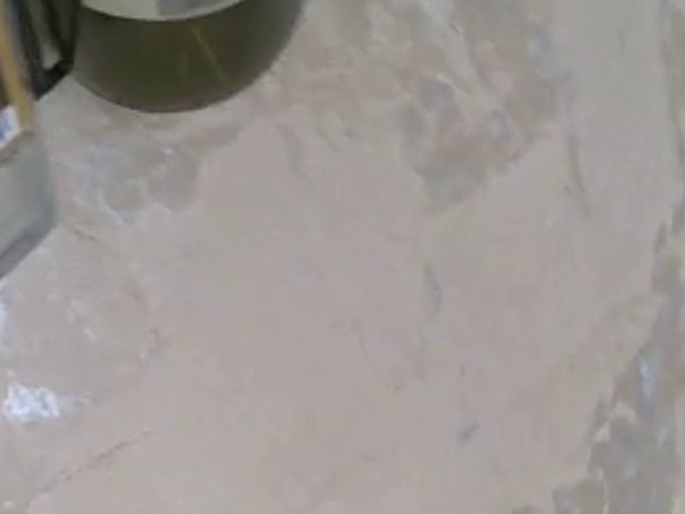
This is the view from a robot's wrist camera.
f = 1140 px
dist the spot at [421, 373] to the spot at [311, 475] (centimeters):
6.0
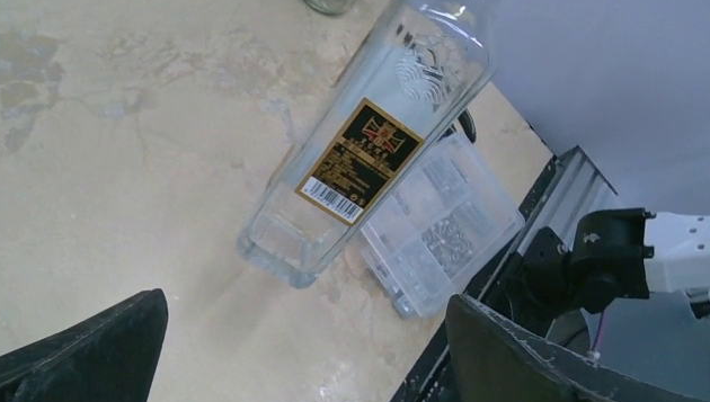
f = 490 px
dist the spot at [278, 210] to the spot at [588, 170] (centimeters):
62.0
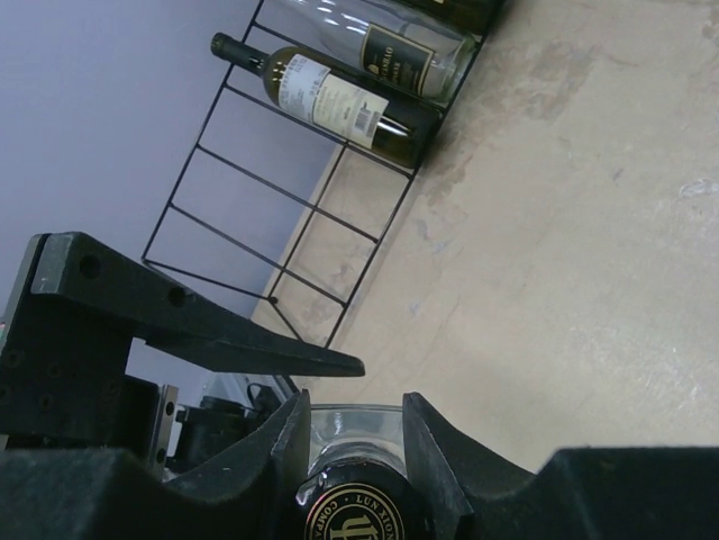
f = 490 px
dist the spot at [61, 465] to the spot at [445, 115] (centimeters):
58.8
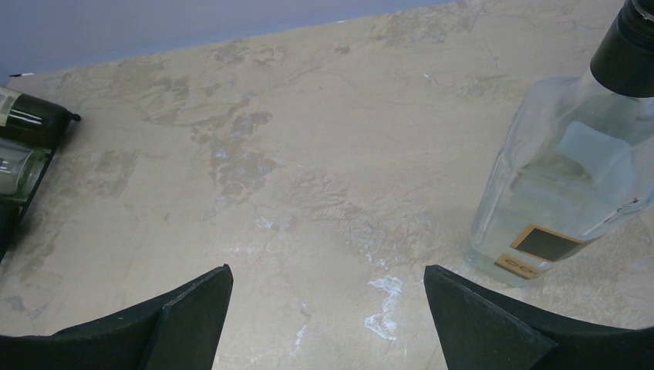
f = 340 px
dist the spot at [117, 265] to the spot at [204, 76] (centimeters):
31.7
